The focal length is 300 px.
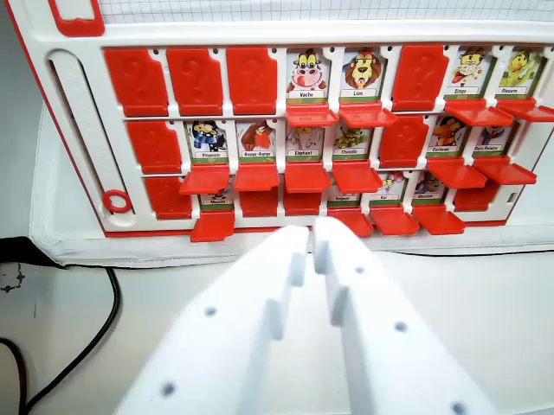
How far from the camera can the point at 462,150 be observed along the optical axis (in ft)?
0.674

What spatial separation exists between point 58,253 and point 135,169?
0.105 m

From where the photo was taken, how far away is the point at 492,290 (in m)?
0.244

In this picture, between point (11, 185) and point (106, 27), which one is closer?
point (106, 27)

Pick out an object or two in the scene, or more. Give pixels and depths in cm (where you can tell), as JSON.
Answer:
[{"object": "black cable", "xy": [99, 335]}, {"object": "cow card", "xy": [307, 74], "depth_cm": 17.5}, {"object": "red ring", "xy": [116, 201]}]

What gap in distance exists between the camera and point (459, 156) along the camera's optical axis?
8.18 inches

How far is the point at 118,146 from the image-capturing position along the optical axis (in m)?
0.189

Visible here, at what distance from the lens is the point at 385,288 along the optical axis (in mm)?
70

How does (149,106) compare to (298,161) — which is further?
(298,161)

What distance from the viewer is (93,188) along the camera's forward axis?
20.5 centimetres

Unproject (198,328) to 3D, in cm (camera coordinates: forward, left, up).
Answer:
(5.9, 1.5, -2.6)

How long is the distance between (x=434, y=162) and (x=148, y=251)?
221 millimetres

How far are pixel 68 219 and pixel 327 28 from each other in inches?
9.25

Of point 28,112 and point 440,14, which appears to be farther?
point 28,112

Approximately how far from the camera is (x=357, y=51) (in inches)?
6.61

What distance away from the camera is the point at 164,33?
6.06 inches

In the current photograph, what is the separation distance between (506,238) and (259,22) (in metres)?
0.246

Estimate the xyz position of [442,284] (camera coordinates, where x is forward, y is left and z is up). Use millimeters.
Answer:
(244, -133, -72)
